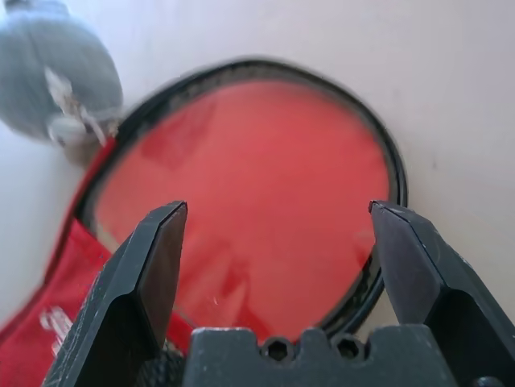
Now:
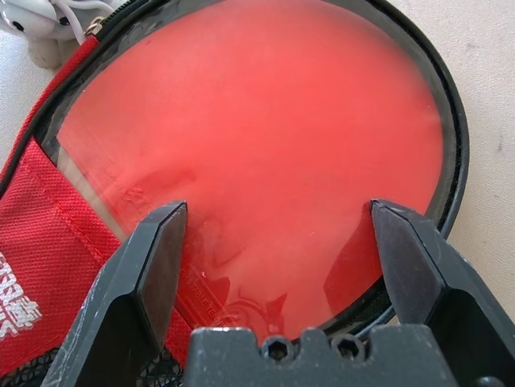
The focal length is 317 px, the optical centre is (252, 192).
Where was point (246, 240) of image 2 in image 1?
[248, 266]
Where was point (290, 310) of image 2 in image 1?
[288, 315]
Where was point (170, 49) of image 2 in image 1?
[175, 134]
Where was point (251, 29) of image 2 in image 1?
[233, 111]
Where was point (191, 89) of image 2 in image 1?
[194, 161]
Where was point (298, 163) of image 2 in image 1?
[280, 203]
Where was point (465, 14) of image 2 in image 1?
[390, 76]
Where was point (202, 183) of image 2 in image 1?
[209, 228]
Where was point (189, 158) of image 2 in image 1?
[198, 211]
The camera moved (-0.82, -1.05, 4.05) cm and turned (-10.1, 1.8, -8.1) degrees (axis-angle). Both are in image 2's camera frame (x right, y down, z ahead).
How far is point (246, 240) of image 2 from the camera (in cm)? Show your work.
Match in image 1: (248, 266)
Lens distortion: small
With the camera's turn undone = (248, 266) rotated by (10.1, -1.8, 8.1) degrees = (232, 207)
Disparity in y = 207 - 240 = -33 px
Pixels from centre = 207 - 192 = 15 px
Depth = (focal length * move down - pixels from centre * move ahead) / disparity = (317 * (-1.05) - 15 * 4.05) / (-33) = (-332.85 - 60.75) / (-33) = -393.6 / (-33) = 11.9 cm
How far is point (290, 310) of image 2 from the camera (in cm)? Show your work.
Match in image 1: (288, 315)
Lens distortion: small
With the camera's turn undone = (288, 315) rotated by (10.1, -1.8, 8.1) degrees = (263, 257)
Disparity in y = 257 - 310 = -53 px
Pixels from centre = 257 - 192 = 65 px
Depth = (focal length * move down - pixels from centre * move ahead) / disparity = (317 * (-1.05) - 65 * 4.05) / (-53) = (-332.85 - 263.25) / (-53) = -596.1 / (-53) = 11.2 cm
